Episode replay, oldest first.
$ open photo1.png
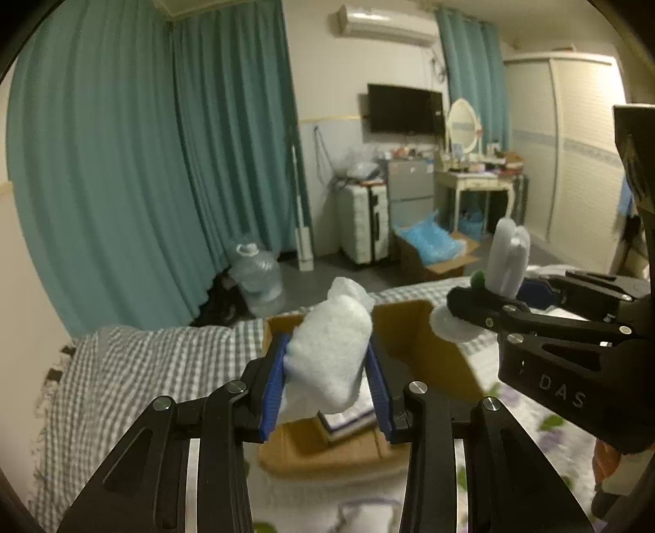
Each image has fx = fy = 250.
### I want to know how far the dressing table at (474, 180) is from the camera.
164.9 centimetres

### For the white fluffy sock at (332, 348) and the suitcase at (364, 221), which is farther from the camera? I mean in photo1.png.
the suitcase

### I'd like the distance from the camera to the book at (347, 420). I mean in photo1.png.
22.9 centimetres

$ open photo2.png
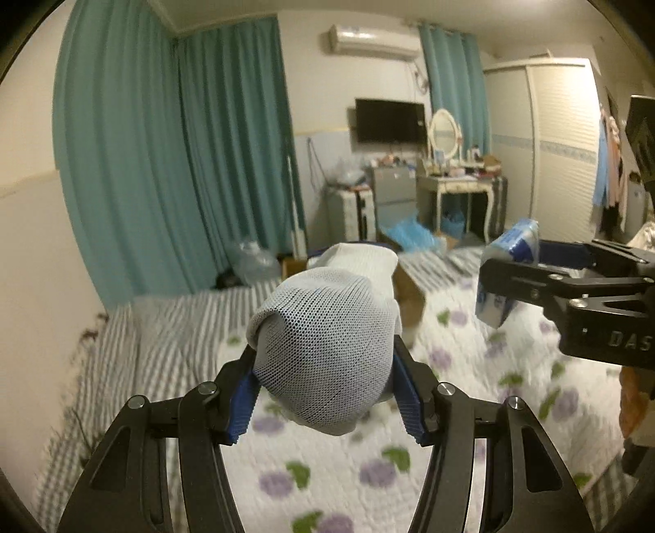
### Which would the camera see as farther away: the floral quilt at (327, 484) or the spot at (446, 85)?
the spot at (446, 85)

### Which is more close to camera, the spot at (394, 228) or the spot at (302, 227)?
the spot at (394, 228)

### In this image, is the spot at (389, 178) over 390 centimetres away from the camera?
no

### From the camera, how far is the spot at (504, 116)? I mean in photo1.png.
167.6 centimetres

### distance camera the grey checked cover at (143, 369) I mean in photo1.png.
34.8 centimetres

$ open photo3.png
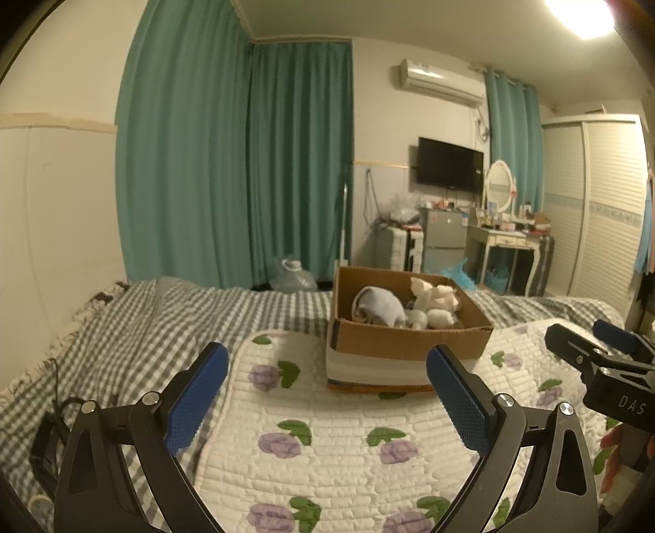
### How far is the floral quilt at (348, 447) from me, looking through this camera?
24.3 centimetres

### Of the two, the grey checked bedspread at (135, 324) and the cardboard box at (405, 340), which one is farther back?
the grey checked bedspread

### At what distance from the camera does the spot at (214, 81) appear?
105.8 centimetres

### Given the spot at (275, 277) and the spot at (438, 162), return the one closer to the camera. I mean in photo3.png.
the spot at (275, 277)

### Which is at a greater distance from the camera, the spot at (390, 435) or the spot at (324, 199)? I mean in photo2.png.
the spot at (324, 199)

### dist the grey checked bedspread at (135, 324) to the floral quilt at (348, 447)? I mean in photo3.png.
48.6 centimetres

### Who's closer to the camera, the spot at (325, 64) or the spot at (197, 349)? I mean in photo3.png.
the spot at (197, 349)

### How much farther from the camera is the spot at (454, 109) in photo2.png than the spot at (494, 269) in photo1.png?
177.7 centimetres

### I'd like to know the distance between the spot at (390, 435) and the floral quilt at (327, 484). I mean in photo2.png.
10.3 centimetres

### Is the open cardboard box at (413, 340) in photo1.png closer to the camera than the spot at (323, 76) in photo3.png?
yes

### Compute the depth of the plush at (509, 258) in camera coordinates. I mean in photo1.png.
9.7 centimetres

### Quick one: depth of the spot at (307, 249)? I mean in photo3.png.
219.7 centimetres

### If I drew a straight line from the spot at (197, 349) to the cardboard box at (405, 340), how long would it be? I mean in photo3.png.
29.5 centimetres

